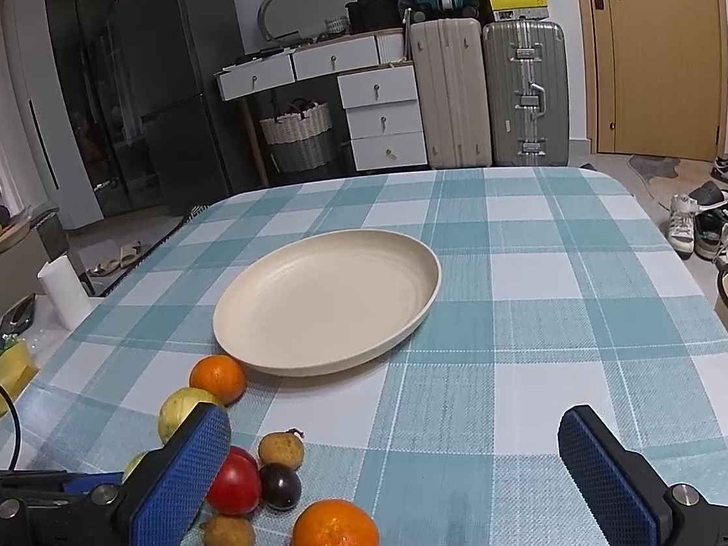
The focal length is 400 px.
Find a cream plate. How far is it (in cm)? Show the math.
Position in the image: (272, 330)
Edge pixels: (216, 343), (440, 263)
Size in pixels = √((440 − 216)² + (343 − 263)²) = 238 px
True size ≈ 20.4 cm
Depth = focal length × true size / size in pixels = 400 × 20.4 / 238 = 34.3 cm
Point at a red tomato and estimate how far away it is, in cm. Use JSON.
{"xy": [236, 488], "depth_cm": 18.3}
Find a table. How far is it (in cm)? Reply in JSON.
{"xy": [539, 304], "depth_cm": 32.9}
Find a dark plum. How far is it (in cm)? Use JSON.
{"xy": [281, 485], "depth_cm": 20.0}
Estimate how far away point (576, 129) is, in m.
2.470
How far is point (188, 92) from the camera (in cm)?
199.3
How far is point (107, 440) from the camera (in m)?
0.263
